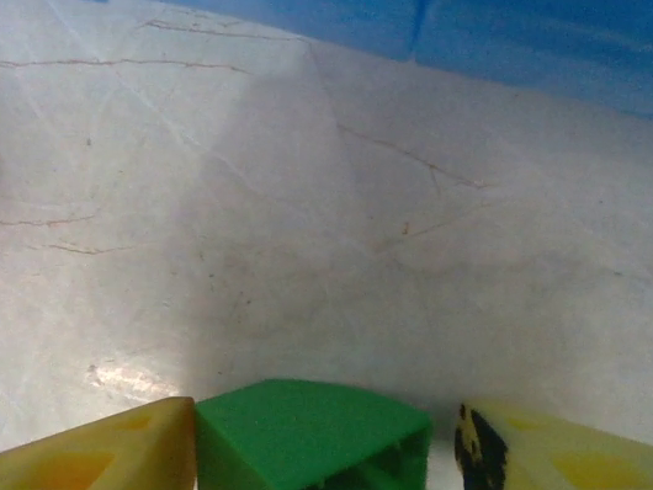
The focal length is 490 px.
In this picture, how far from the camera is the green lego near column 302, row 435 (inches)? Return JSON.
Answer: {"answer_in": 3.0}
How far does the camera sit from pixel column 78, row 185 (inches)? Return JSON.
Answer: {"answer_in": 3.7}
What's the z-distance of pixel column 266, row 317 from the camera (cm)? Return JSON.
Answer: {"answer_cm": 9.4}
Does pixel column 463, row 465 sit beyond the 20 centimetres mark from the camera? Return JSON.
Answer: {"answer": false}
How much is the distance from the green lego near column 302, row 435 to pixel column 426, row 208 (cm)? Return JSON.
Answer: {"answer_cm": 4.3}
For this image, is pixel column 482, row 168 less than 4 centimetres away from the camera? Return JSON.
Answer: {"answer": false}
